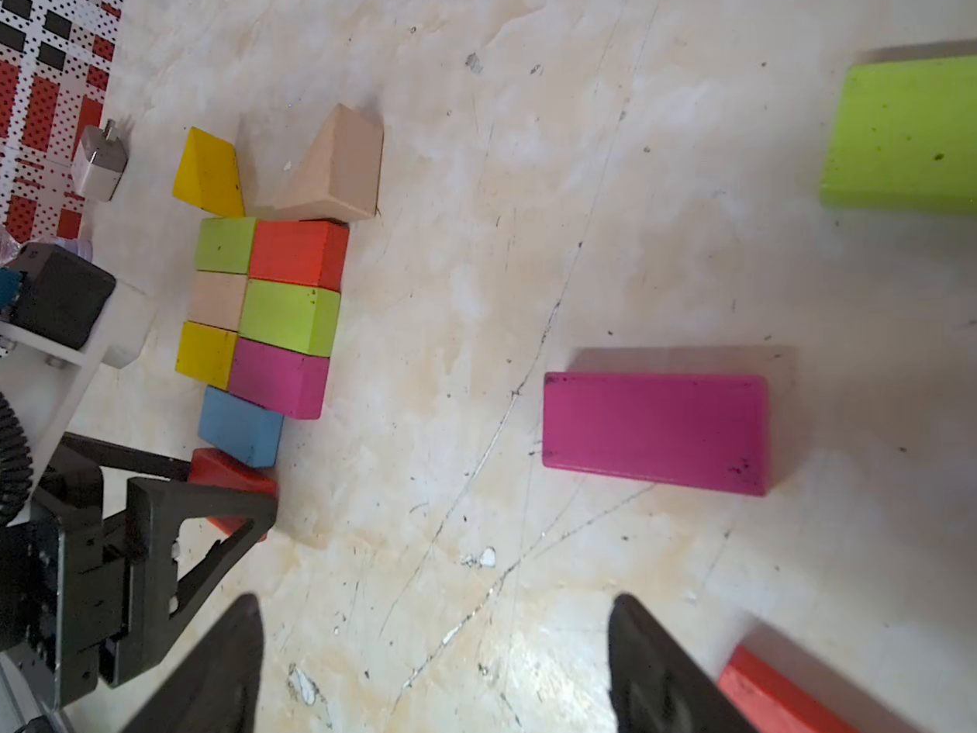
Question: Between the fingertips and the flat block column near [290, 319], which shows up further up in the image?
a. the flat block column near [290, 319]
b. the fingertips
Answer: a. the flat block column near [290, 319]

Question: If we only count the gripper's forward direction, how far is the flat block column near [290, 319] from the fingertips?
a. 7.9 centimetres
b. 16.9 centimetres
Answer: b. 16.9 centimetres

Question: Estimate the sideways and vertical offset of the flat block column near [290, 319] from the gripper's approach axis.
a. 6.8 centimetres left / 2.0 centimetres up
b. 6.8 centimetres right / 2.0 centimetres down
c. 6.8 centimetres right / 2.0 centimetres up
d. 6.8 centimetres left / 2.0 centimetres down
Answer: d. 6.8 centimetres left / 2.0 centimetres down

